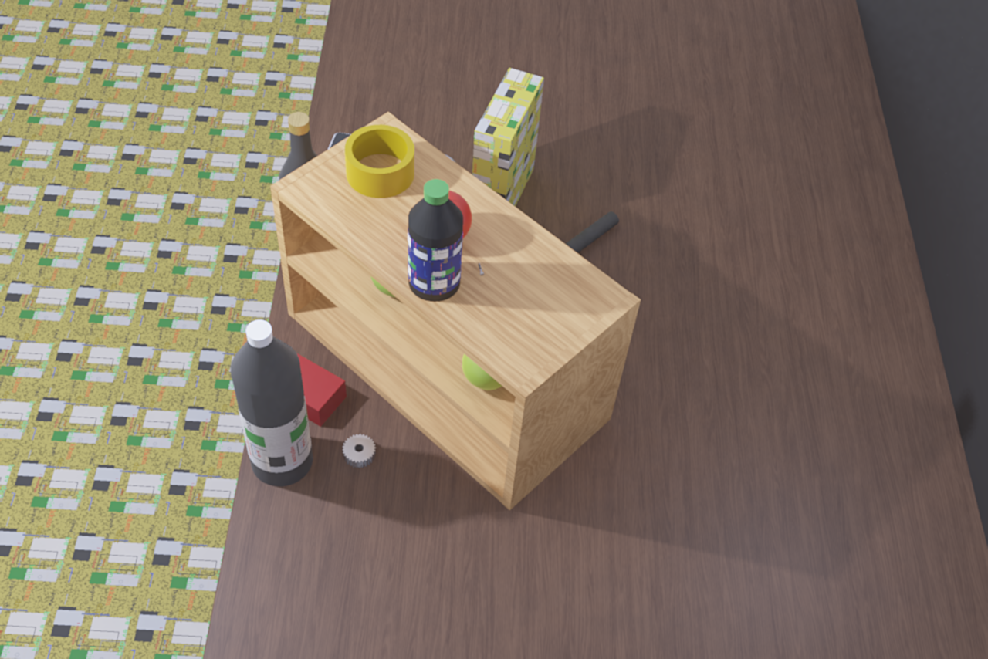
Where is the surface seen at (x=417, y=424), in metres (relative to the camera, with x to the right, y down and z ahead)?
(-0.112, 0.140, 1.698)

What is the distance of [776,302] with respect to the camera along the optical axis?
6.198 ft

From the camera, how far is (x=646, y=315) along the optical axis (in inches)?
73.10

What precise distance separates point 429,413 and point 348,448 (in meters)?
0.132

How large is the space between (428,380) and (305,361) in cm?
23.4

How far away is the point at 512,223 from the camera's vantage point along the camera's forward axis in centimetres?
157.3

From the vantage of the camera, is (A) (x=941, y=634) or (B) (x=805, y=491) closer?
(A) (x=941, y=634)

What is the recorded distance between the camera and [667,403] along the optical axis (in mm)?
1757

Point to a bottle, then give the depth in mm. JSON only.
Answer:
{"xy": [272, 407], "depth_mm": 1474}

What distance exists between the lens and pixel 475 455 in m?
1.667

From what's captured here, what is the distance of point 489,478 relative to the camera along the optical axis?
1645 mm

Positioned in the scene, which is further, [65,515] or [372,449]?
[65,515]

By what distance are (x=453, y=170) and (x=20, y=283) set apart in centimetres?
174.0

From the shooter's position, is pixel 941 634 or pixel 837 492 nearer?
pixel 941 634

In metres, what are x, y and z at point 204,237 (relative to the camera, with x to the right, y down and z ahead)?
(-0.765, -0.244, 3.060)

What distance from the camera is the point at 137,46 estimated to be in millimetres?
3497

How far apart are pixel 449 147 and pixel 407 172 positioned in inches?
19.70

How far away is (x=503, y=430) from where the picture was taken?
153.5cm
